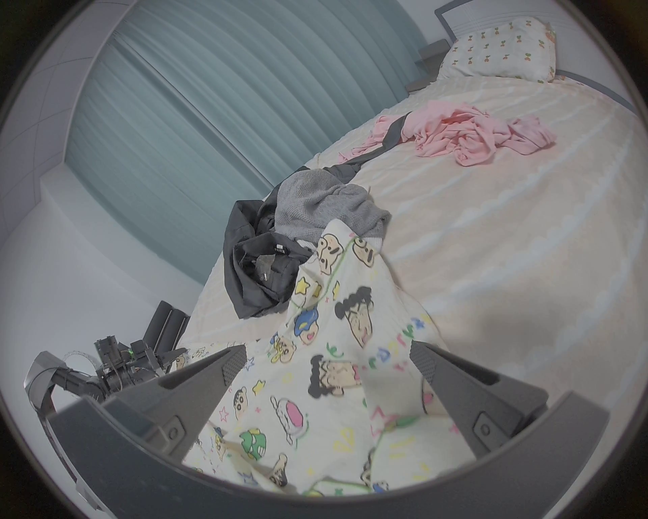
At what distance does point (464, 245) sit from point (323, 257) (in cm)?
15.9

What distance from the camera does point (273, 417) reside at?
151mm

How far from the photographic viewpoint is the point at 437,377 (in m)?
0.062

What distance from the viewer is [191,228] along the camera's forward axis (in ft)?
5.004

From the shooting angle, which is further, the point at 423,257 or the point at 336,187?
the point at 336,187

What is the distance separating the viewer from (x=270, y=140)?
1.103 m

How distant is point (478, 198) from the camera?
16.1 cm

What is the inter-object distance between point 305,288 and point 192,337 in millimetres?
569

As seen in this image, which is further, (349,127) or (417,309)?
(349,127)

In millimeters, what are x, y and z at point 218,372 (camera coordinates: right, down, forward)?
(-46, 50, 62)

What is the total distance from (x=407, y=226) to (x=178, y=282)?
8.256 feet

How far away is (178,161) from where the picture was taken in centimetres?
108.2

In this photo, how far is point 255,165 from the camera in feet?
3.984

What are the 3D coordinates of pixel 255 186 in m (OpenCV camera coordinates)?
(-0.564, -0.611, 1.328)

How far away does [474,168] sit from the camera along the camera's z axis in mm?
187

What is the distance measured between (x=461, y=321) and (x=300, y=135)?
1401 mm

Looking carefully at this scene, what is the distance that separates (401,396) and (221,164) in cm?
163.4

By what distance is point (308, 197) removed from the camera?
0.280 meters

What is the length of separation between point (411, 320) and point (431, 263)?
71 mm

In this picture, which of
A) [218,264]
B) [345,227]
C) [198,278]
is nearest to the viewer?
[345,227]

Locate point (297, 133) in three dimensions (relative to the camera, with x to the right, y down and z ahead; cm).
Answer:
(-19.0, -91.3, 108.9)

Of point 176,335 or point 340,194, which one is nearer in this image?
point 340,194

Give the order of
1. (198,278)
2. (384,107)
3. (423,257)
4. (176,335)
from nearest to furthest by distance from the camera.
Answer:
(423,257), (384,107), (176,335), (198,278)
